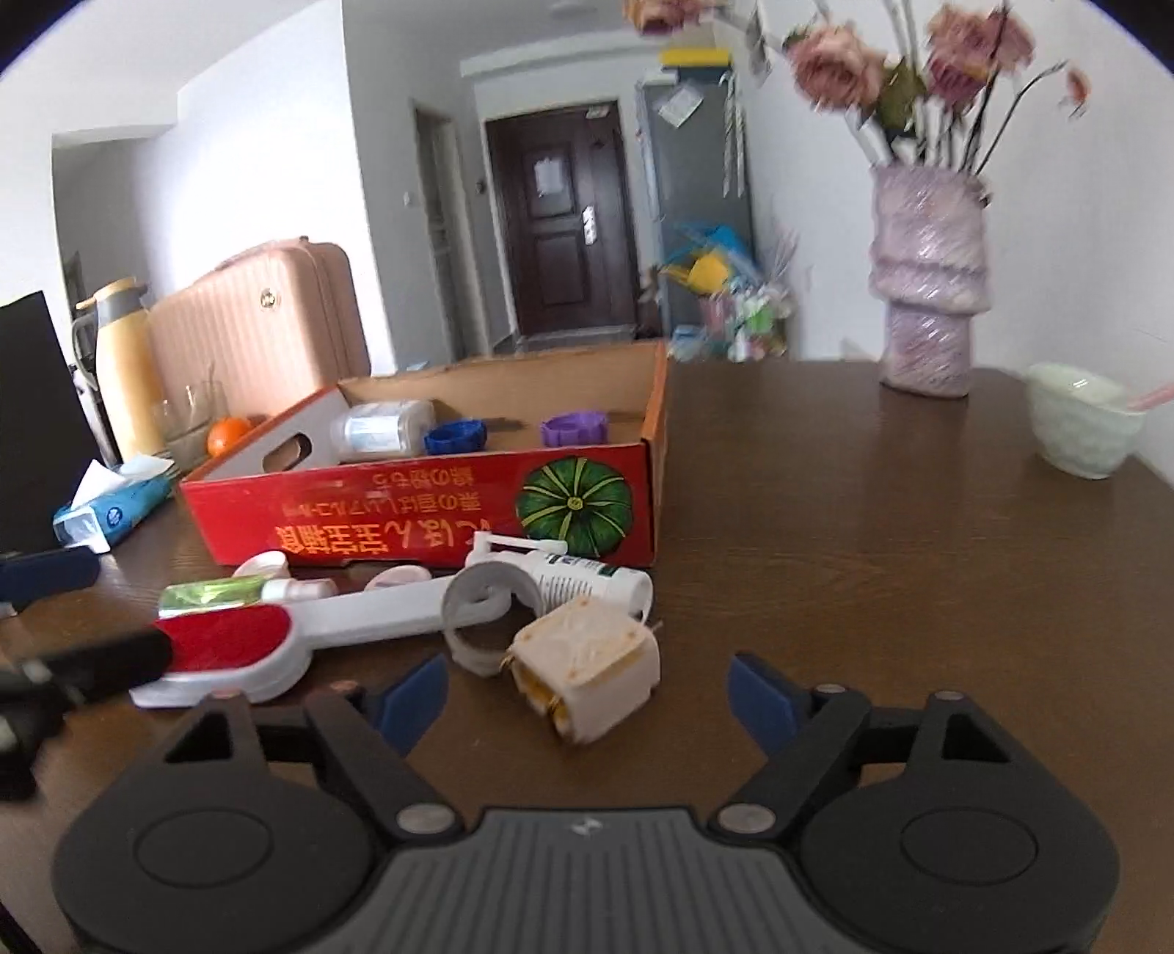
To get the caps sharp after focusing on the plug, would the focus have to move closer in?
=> no
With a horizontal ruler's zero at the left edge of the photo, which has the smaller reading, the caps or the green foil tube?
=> the green foil tube
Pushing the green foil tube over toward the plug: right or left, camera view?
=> right
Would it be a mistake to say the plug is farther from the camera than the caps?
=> yes
